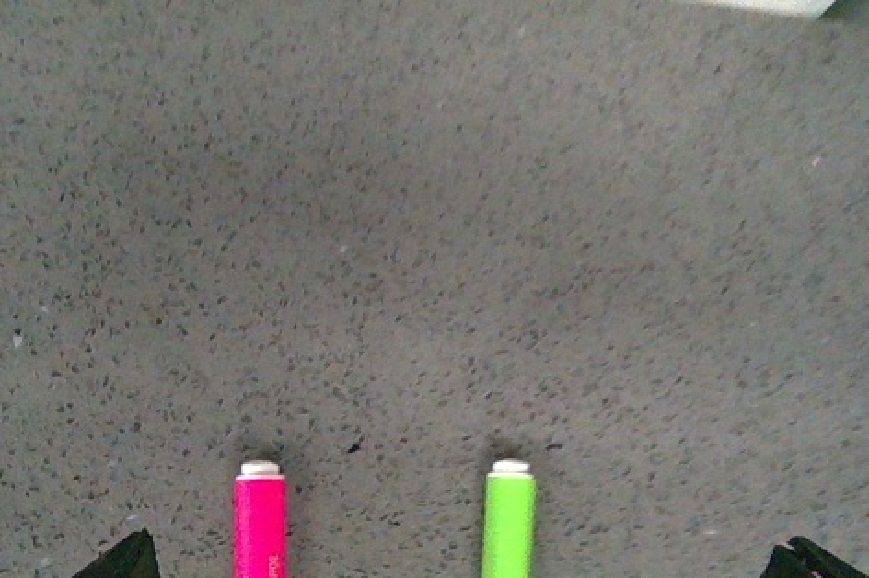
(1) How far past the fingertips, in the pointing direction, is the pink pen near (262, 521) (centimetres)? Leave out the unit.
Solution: 9.8
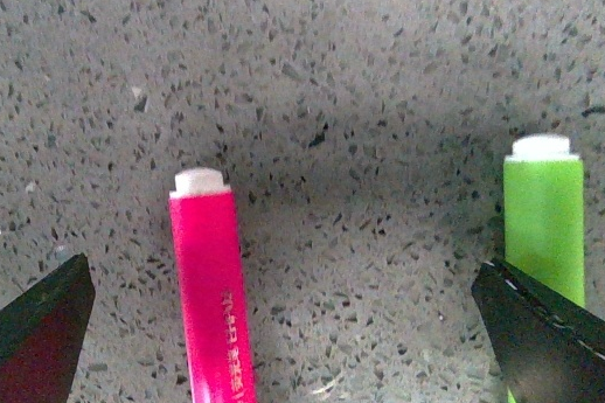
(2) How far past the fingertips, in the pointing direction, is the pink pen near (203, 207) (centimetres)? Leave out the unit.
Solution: 1.3
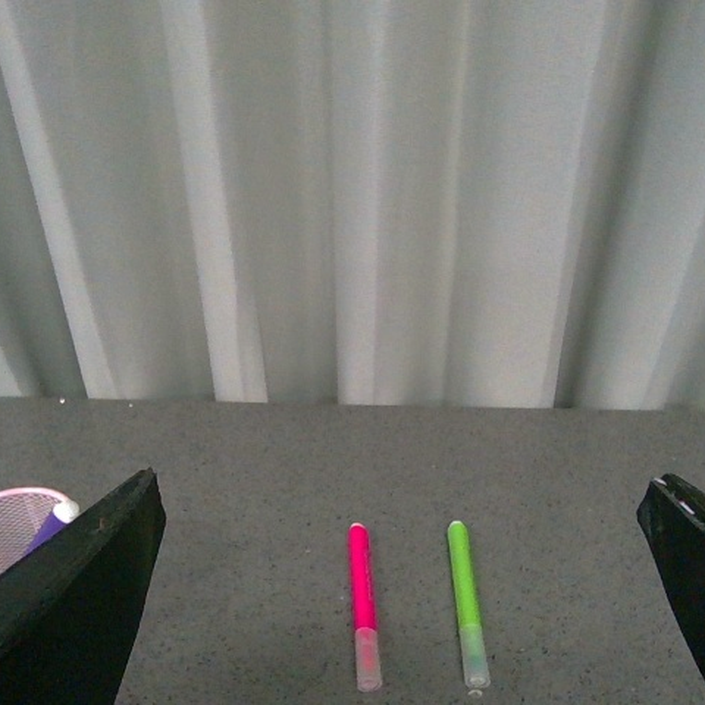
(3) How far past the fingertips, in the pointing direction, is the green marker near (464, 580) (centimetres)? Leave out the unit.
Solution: 21.4
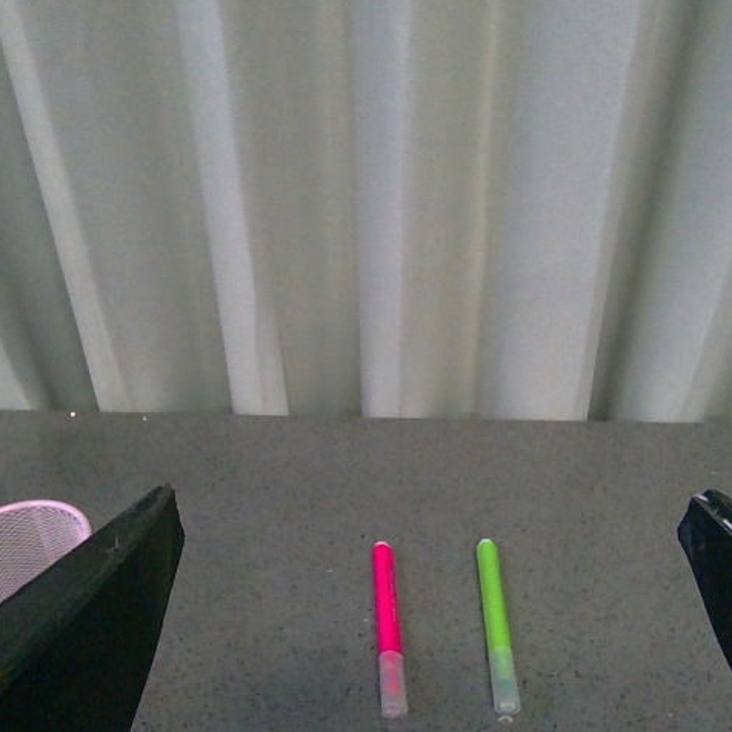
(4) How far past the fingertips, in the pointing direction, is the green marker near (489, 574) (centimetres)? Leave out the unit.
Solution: 23.9
